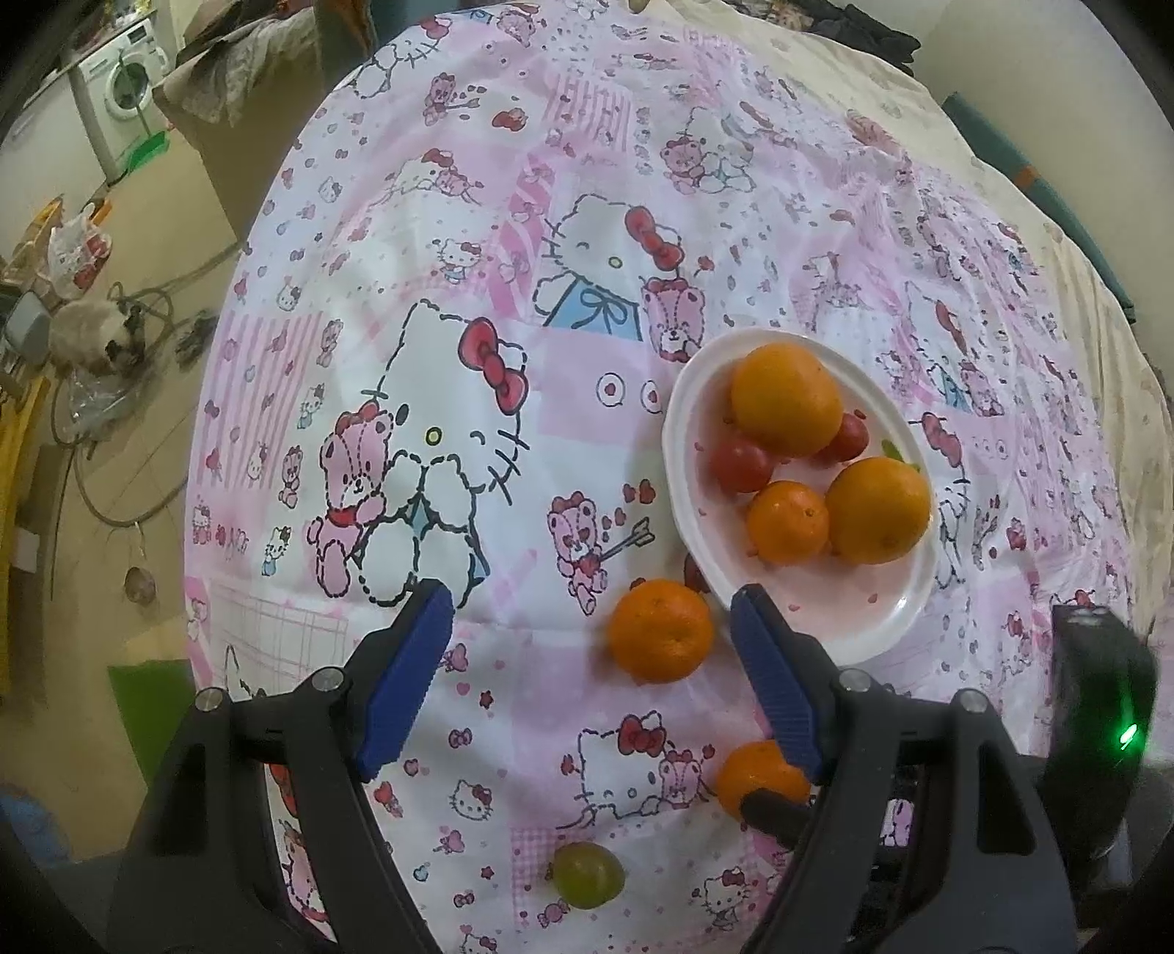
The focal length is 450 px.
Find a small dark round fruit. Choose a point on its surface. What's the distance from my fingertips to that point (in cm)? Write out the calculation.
Where the fingertips would meet: pixel (589, 589), depth ~ 13.1 cm
Small dark round fruit: pixel (739, 465), depth ~ 21.5 cm
Ahead = object depth - fingertip depth = 21.5 - 13.1 = 8.4 cm
Right of the fingertips ~ 7.4 cm
Down from the fingertips ~ -3.8 cm
Total distance = sqrt(ahead**2 + right**2 + down**2) = sqrt(8.4**2 + 7.4**2 + (-3.8)**2) = 11.8 cm
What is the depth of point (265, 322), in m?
0.208
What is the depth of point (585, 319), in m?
0.233
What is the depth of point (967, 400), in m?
0.298
